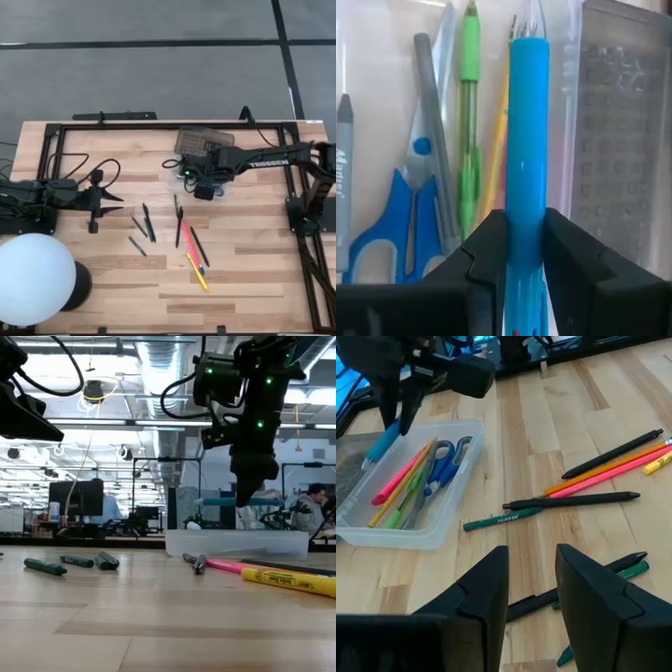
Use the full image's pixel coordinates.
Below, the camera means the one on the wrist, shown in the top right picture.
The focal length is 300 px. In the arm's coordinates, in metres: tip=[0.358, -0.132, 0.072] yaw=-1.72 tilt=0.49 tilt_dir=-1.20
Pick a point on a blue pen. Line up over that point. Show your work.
Blue pen: at (529, 131)
Spot straight below the gripper: (458, 188)
Gap right in the picture ≈ -0.003 m
Gap up in the picture ≈ 0.032 m
Picture right, in the arm's axes = (cos(yaw), sin(yaw)) = (cos(-1.72), sin(-1.72)) = (-0.149, -0.989)
Picture up, in the arm's axes = (-sin(yaw), cos(yaw)) = (0.989, -0.149)
Move = gap right · picture right + gap up · picture up = -0.003 · (-0.149, -0.989) + 0.032 · (0.989, -0.149) = (0.032, -0.002) m
Target = tip + move = (0.358, -0.132) + (0.032, -0.002) = (0.390, -0.134) m
Distance to move = √(0.032² + (-0.002)²) = 0.032 m
Lined up before moving (within 0.02 m)? 0.032 ≥ 0.02, so no
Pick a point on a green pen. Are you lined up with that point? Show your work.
Green pen: at (469, 113)
Spot straight below the gripper: (458, 188)
Gap right in the picture ≈ 0.008 m
Gap up in the picture ≈ 0.043 m
Picture right, in the arm's axes = (cos(yaw), sin(yaw)) = (cos(-1.72), sin(-1.72)) = (-0.149, -0.989)
Picture up, in the arm's axes = (-sin(yaw), cos(yaw)) = (0.989, -0.149)
Move = gap right · picture right + gap up · picture up = 0.008 · (-0.149, -0.989) + 0.043 · (0.989, -0.149) = (0.041, -0.014) m
Target = tip + move = (0.358, -0.132) + (0.041, -0.014) = (0.399, -0.146) m
Distance to move = √(0.041² + (-0.014)²) = 0.043 m
Lined up (within 0.02 m)? 0.043 ≥ 0.02, so no
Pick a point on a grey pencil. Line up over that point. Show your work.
Grey pencil: at (343, 176)
Spot straight below the gripper: (458, 188)
Gap right in the picture ≈ -0.059 m
Gap up in the picture ≈ 0.010 m
Picture right, in the arm's axes = (cos(yaw), sin(yaw)) = (cos(-1.72), sin(-1.72)) = (-0.149, -0.989)
Picture up, in the arm's axes = (-sin(yaw), cos(yaw)) = (0.989, -0.149)
Move = gap right · picture right + gap up · picture up = -0.059 · (-0.149, -0.989) + 0.010 · (0.989, -0.149) = (0.019, 0.057) m
Target = tip + move = (0.358, -0.132) + (0.019, 0.057) = (0.377, -0.075) m
Distance to move = √(0.019² + 0.057²) = 0.060 m
Lined up before moving (within 0.02 m)? 0.060 ≥ 0.02, so no
